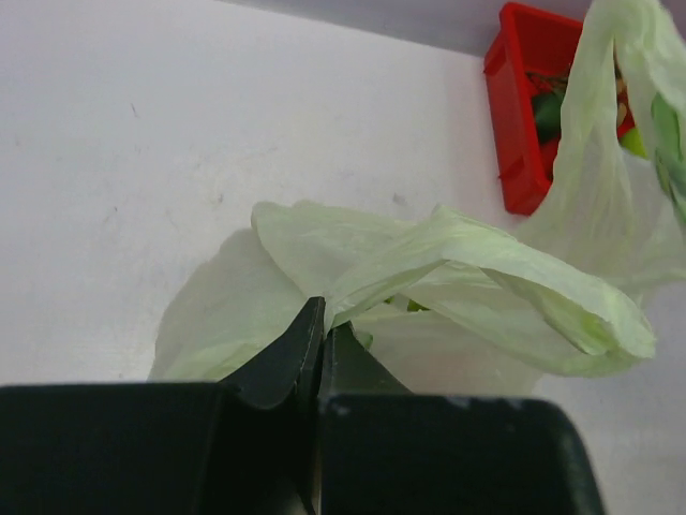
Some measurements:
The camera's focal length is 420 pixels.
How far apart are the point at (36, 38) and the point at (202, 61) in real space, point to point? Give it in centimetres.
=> 16.4
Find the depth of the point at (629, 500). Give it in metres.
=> 0.411
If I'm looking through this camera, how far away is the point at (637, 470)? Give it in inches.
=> 16.7
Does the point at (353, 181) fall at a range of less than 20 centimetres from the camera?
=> No
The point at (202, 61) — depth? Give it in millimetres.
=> 478
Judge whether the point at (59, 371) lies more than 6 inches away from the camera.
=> Yes
